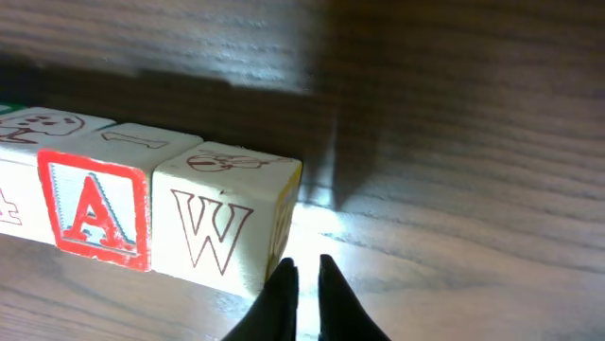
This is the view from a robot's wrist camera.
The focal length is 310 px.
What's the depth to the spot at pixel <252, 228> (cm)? 7.5 cm from the camera.
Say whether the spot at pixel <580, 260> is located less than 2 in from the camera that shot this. No
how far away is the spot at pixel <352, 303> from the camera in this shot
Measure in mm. 64 mm.
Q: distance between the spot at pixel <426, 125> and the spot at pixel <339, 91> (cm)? Roughly 2.7 cm.
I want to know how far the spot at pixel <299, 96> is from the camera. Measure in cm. Depth: 8.9 cm.
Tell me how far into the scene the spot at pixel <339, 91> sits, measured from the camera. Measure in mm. Approximately 87 mm.
